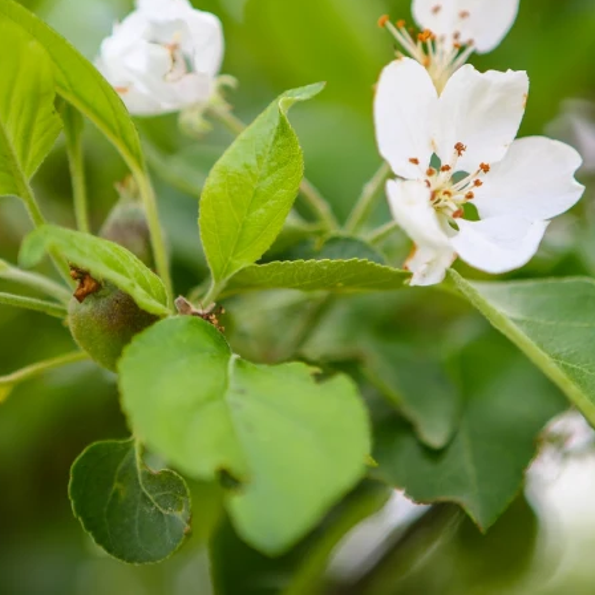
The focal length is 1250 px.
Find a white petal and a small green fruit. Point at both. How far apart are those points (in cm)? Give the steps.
White petal: at (405, 116), depth ~ 19.8 cm
Small green fruit: at (104, 319), depth ~ 18.4 cm
Gap in the image plane ~ 5.4 cm
Depth gap = 19.8 - 18.4 = 1.4 cm
Straight-line distance = sqrt(gap in the image plane**2 + depth gap**2) = sqrt(5.4**2 + 1.4**2) = 5.6 cm
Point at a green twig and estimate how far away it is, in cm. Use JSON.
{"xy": [3, 299], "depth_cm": 19.0}
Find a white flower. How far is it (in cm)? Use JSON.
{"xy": [469, 168], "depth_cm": 20.6}
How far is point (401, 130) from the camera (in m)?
0.198
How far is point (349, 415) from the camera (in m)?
0.164
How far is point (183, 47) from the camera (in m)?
0.221
